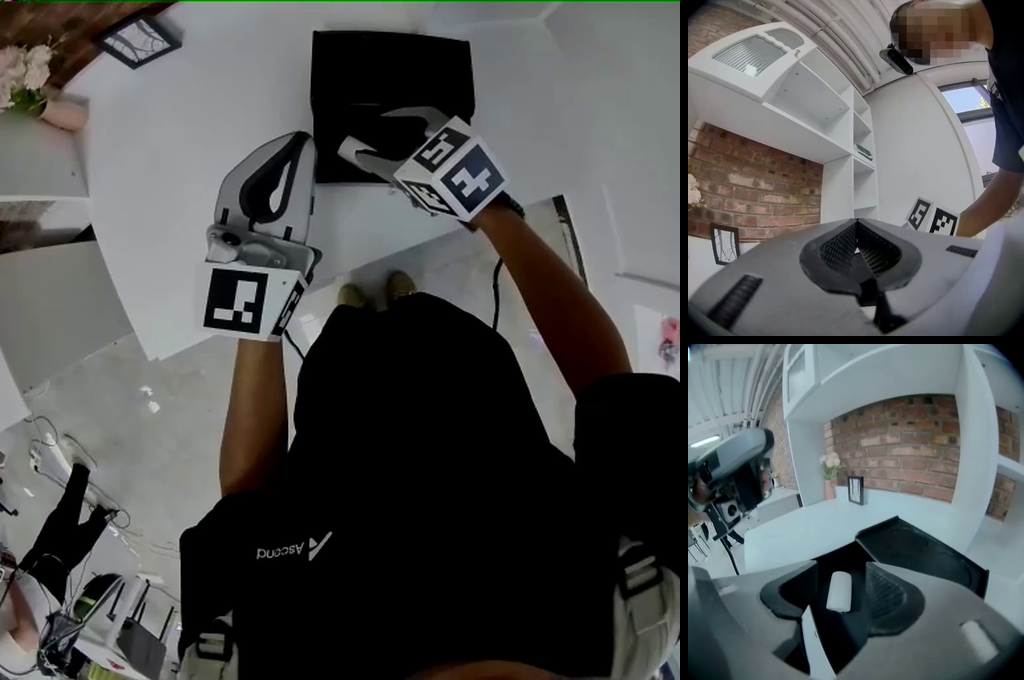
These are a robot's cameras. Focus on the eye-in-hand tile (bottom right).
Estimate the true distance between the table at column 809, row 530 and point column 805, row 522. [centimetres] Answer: Just about 6.6cm.
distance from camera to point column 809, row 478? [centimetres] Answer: 54.4cm.
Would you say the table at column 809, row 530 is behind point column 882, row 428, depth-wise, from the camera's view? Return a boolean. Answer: false
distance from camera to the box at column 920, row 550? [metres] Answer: Its depth is about 0.174m.
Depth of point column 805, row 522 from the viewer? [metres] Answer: The camera is 0.412m from point column 805, row 522.
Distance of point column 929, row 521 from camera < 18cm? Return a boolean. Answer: false
